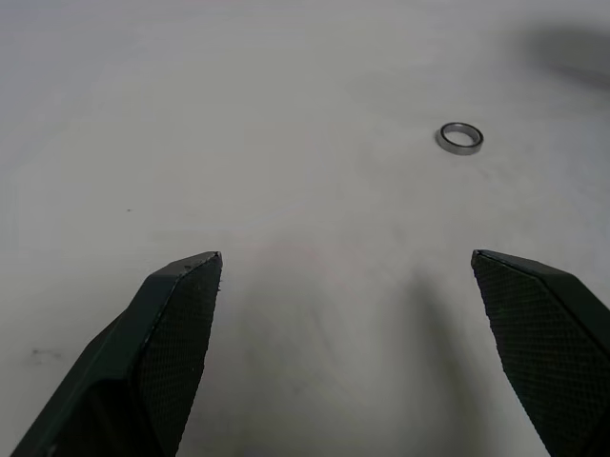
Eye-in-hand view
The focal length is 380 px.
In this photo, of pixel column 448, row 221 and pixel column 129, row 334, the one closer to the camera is pixel column 129, row 334.
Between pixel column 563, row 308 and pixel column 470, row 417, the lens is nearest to pixel column 563, row 308.
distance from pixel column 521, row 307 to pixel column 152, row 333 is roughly three inches
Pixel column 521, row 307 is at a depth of three inches.
